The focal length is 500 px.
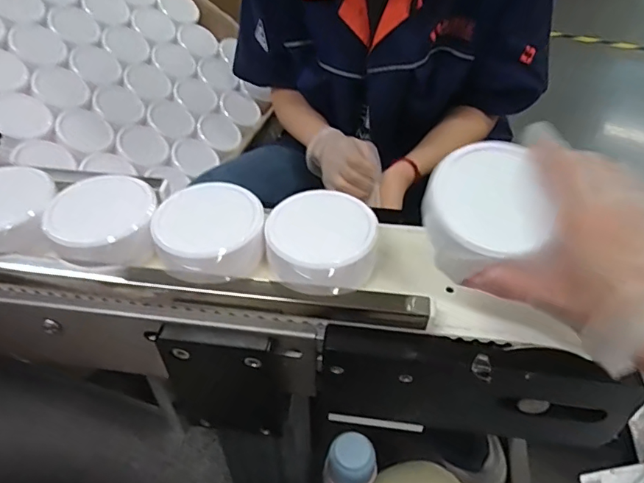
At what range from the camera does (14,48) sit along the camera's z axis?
27.36 inches

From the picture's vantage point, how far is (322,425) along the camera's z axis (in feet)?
2.198

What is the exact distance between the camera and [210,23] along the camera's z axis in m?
0.942

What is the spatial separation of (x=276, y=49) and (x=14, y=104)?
365 millimetres

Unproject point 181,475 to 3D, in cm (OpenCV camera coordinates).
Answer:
(-24.5, 40.7, 86.4)

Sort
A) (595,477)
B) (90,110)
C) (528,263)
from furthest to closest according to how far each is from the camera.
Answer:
(90,110) > (595,477) > (528,263)

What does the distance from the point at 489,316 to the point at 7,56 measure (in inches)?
28.34

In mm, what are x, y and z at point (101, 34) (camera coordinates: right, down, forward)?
(-356, -333, 799)

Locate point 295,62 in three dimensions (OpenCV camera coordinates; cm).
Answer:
(-3.9, -26.3, 73.0)

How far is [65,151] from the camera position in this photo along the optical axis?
0.670 metres

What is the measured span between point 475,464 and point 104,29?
2.851 feet

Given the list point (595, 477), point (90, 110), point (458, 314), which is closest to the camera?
point (458, 314)

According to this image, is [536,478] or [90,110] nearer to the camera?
[90,110]

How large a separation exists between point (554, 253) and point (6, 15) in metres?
0.802

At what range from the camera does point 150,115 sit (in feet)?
2.547

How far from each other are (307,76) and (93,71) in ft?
1.092

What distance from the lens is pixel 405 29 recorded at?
0.637m

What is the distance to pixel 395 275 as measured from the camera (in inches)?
13.83

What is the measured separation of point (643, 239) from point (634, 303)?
3.4cm

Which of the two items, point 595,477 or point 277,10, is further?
point 277,10

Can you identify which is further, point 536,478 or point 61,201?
point 536,478

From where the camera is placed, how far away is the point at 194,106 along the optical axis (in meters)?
0.830

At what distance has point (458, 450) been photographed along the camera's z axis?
65.6 centimetres
